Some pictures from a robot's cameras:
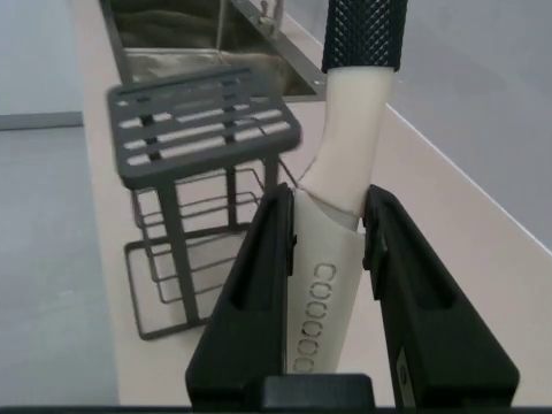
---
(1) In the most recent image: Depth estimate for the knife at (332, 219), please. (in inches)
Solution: Approx. 4.6 inches
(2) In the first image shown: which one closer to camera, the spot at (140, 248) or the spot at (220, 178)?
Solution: The spot at (140, 248)
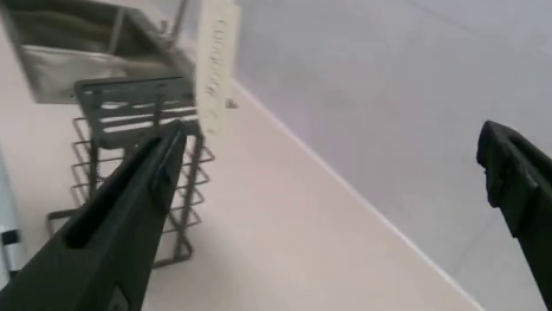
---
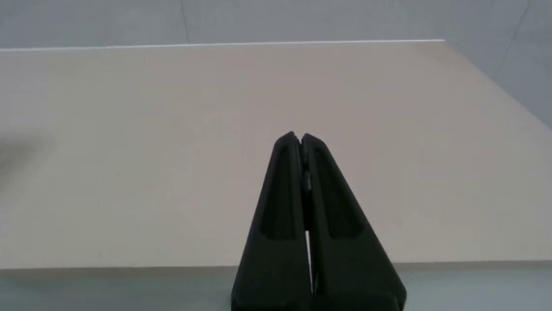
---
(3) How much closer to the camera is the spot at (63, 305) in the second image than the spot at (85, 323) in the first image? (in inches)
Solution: 41.0 inches
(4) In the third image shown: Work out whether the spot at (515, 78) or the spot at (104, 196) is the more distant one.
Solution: The spot at (515, 78)
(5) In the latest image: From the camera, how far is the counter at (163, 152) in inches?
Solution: Approx. 15.9 inches
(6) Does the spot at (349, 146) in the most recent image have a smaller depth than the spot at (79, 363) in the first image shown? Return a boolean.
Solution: True
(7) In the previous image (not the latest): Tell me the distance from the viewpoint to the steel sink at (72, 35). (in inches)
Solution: Approx. 39.4 inches
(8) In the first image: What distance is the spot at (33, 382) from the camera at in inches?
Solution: Approx. 39.0 inches
